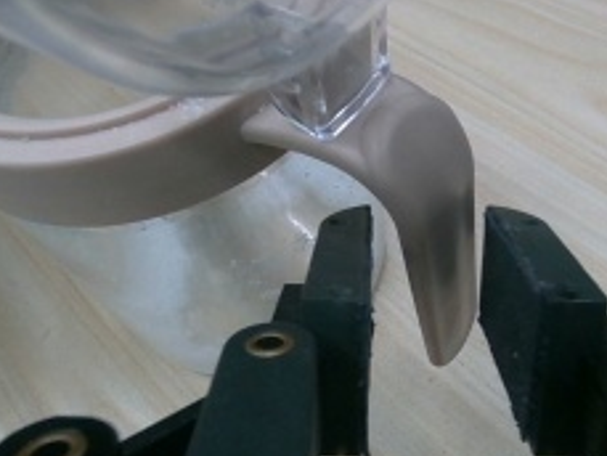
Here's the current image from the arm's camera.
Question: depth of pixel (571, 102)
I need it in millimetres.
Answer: Roughly 187mm from the viewpoint.

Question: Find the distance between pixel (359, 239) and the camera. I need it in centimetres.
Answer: Maybe 9.3cm.

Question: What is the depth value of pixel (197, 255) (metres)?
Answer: Looks like 0.178m.

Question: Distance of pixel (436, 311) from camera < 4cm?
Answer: no

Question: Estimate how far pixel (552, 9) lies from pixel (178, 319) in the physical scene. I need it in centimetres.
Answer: My estimate is 18.0cm.

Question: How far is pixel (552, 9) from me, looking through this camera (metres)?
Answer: I'd say 0.215m.

